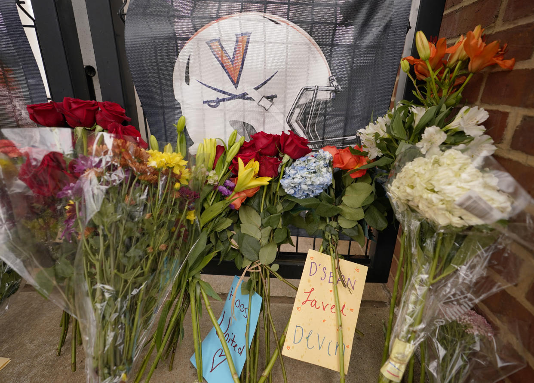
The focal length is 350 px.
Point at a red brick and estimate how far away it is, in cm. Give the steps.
Location: (496, 124)
Edge pixels: (495, 143), (497, 110)
Size in pixels = √((497 − 495)² + (143 − 110)²) = 33 px
Actual size ≈ 5.6 cm
Depth = focal length × actual size ÷ size in pixels = 350 × 5.6 ÷ 33 = 59.4 cm
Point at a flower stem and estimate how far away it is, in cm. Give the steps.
Location: (393, 300)
Edge pixels: (383, 364), (404, 232)
Size in pixels = √((404 − 383)² + (364 − 232)²) = 134 px
Actual size ≈ 25.6 cm
Depth = focal length × actual size ÷ size in pixels = 350 × 25.6 ÷ 134 = 66.9 cm
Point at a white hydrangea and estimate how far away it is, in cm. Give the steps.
Location: (446, 188)
Edge pixels: (391, 183), (509, 197)
Size in pixels = √((509 − 391)² + (197 − 183)²) = 119 px
Actual size ≈ 16.3 cm
Depth = focal length × actual size ÷ size in pixels = 350 × 16.3 ÷ 119 = 47.9 cm
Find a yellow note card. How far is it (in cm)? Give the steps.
Location: (323, 311)
Edge pixels: (313, 363), (339, 259)
Size in pixels = √((339 − 313)² + (363 − 259)²) = 107 px
Actual size ≈ 20.9 cm
Depth = focal length × actual size ÷ size in pixels = 350 × 20.9 ÷ 107 = 68.4 cm
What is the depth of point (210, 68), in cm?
75.9
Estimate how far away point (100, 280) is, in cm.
50.8
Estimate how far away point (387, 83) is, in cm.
75.9
